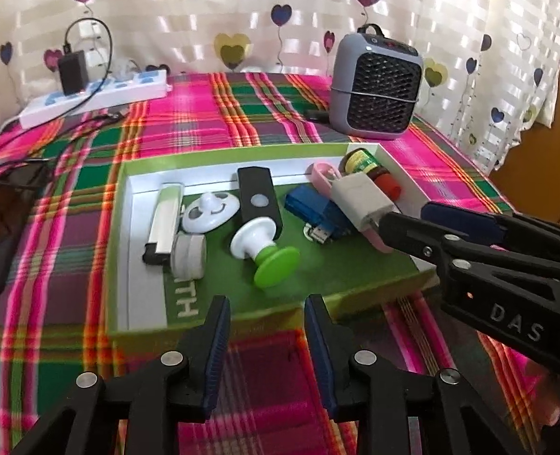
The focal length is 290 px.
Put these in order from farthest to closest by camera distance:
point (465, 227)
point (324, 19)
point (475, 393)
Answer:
point (324, 19) → point (465, 227) → point (475, 393)

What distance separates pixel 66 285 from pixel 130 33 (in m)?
0.428

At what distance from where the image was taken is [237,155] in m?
0.231

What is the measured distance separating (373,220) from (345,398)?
0.149 metres

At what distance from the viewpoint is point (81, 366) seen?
124 mm

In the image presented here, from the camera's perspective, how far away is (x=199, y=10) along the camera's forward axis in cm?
36.8

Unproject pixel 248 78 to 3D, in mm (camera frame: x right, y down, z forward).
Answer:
(-52, -263, 458)

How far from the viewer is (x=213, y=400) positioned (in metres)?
0.070

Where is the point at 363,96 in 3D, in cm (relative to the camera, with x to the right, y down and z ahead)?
(9.8, -15.0, 29.7)

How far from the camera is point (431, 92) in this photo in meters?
0.604

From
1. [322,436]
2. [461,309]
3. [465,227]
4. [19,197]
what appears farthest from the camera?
[19,197]

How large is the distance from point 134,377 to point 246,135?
279 millimetres

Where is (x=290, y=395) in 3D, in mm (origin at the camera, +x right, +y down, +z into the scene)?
(7, 92, 138)

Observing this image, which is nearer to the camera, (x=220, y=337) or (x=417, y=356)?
(x=220, y=337)

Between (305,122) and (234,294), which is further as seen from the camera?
(305,122)

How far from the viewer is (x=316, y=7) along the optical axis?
414mm

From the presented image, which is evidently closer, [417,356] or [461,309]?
[461,309]

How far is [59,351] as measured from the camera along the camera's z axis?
0.414ft

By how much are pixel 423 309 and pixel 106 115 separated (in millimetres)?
425

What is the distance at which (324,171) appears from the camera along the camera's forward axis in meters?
0.258

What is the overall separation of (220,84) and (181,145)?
208mm

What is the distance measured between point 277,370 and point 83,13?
556mm

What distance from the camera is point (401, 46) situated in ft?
0.877
